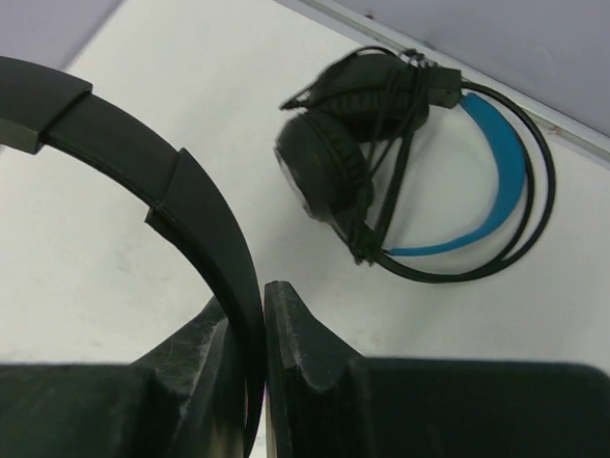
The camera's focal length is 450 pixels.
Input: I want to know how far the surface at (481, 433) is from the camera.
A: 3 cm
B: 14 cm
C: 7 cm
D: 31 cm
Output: A
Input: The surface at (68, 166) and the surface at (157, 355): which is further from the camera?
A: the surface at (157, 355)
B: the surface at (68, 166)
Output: B
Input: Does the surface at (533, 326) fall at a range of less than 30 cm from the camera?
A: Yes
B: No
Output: B
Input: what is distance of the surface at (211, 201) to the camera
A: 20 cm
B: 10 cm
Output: B
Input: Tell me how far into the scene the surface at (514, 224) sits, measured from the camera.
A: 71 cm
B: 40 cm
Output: B
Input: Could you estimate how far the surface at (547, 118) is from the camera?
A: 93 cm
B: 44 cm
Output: B
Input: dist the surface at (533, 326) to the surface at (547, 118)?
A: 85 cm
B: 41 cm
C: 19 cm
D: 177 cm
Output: C
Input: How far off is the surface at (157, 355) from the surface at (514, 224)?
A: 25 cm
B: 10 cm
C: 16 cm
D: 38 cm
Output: D
